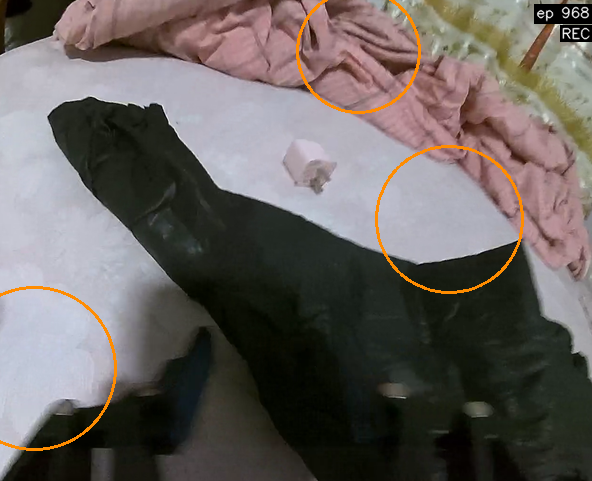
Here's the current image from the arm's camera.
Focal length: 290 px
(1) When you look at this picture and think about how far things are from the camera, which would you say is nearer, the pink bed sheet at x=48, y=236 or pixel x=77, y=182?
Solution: the pink bed sheet at x=48, y=236
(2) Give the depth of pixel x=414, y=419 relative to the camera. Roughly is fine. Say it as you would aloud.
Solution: seven centimetres
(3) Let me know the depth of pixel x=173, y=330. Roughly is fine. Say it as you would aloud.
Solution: thirteen centimetres
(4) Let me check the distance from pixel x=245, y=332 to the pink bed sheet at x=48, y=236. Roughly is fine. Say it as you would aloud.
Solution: twelve centimetres
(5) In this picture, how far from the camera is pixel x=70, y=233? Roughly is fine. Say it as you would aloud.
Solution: thirteen centimetres
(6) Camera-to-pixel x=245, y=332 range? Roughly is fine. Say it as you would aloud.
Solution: thirteen centimetres
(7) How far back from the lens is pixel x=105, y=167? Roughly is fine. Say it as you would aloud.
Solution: fifteen centimetres
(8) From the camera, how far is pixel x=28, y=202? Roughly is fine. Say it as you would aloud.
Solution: twelve centimetres
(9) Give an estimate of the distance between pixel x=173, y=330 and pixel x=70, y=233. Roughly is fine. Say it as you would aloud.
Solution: eight centimetres
